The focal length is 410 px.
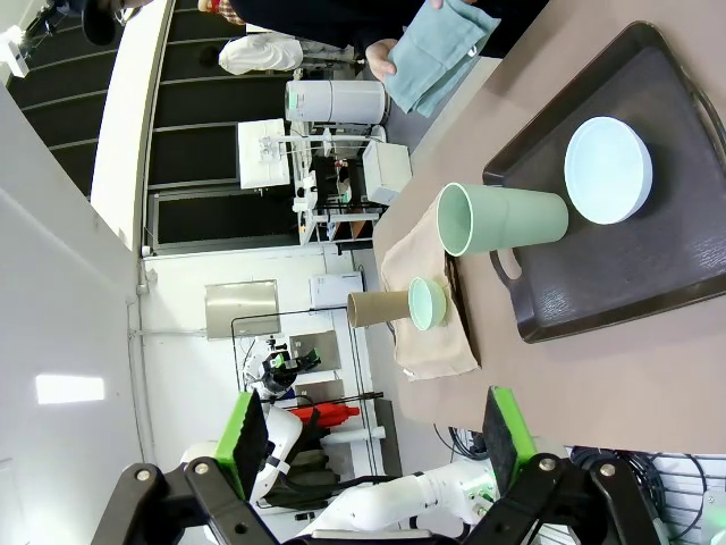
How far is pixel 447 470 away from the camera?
0.981 metres

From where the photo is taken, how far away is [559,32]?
0.442 meters

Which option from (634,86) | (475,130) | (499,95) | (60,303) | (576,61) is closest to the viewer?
(634,86)

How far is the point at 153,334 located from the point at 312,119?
2897 millimetres

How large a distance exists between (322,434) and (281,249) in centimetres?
214.5

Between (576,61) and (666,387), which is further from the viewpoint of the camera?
(576,61)

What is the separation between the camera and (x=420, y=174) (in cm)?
92.8

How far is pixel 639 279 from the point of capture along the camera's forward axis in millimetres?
390

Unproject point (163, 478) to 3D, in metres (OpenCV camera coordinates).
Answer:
(-0.054, 0.052, 0.091)

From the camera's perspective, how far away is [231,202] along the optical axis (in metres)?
4.436

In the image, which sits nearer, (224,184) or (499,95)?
(499,95)

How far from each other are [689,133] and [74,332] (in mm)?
3295

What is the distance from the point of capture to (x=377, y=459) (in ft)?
14.641

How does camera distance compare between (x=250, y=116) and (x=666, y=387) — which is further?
(x=250, y=116)

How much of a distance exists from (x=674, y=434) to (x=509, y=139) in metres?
0.482

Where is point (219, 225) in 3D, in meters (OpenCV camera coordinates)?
(-1.674, -0.631, 4.402)

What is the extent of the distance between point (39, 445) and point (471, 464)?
235.1 centimetres

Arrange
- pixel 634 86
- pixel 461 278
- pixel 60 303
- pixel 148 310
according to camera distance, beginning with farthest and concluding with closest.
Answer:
pixel 148 310 → pixel 60 303 → pixel 461 278 → pixel 634 86

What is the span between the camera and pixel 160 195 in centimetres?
413.8

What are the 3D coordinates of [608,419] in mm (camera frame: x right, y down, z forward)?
(308, 177, 445)

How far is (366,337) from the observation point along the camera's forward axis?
15.296ft

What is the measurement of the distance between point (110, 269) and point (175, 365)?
4.462 feet

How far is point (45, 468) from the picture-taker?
1725 millimetres
